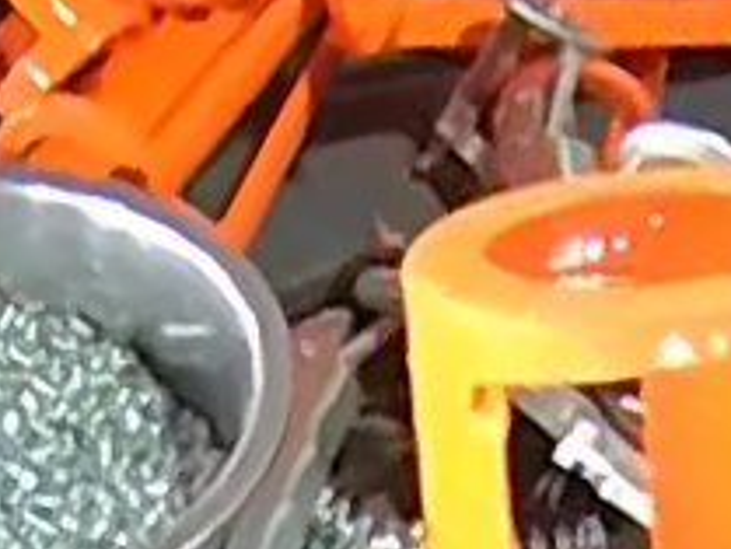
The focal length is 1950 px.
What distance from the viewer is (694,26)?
0.73 meters

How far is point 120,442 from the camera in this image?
0.54m

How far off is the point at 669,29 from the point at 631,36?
0.02 meters

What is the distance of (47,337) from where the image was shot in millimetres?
565

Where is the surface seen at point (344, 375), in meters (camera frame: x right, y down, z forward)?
(-0.006, 0.029, 0.556)

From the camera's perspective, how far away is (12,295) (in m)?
0.58

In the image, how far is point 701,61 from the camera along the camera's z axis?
0.72m

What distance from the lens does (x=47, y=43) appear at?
1.914ft

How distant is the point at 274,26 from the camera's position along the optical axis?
26.53 inches

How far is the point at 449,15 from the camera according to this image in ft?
2.20

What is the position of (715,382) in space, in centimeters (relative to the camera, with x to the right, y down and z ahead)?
(4.1, 1.3, 23.7)

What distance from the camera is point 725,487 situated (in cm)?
24.2

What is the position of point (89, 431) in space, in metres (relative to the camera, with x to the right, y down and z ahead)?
(-0.077, 0.044, 0.542)
